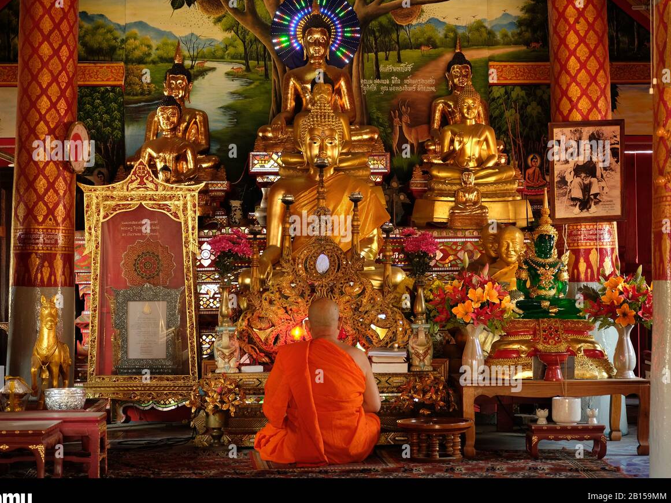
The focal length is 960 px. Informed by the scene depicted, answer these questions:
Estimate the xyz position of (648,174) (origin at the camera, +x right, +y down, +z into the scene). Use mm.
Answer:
(3354, -831, 10315)

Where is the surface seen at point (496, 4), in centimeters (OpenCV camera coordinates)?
(179, -274, 1065)

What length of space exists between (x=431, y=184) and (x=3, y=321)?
15.1 ft

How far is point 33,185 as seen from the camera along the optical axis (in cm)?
803

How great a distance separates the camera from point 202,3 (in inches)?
421

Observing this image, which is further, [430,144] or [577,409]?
[430,144]

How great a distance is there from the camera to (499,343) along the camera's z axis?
260 inches

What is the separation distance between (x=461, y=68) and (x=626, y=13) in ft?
6.31

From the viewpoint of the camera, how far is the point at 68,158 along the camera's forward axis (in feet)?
26.7

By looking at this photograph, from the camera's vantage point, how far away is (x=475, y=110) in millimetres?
10067

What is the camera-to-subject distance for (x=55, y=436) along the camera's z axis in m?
5.35

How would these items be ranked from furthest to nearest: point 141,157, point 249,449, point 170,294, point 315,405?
1. point 141,157
2. point 170,294
3. point 249,449
4. point 315,405

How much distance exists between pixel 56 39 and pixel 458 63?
167 inches

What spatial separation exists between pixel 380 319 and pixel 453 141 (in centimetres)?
350

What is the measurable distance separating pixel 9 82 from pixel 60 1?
216 cm

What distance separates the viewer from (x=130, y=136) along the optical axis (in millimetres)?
10445

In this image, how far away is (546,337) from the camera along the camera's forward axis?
6503 millimetres

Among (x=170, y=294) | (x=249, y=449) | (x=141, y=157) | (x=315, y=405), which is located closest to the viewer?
(x=315, y=405)

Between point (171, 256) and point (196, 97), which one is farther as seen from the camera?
point (196, 97)

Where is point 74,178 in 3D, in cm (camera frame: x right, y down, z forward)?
(-228, -64, 831)

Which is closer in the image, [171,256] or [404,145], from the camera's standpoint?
[171,256]

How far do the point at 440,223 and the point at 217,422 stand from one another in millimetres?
3672

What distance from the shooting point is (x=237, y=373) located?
265 inches
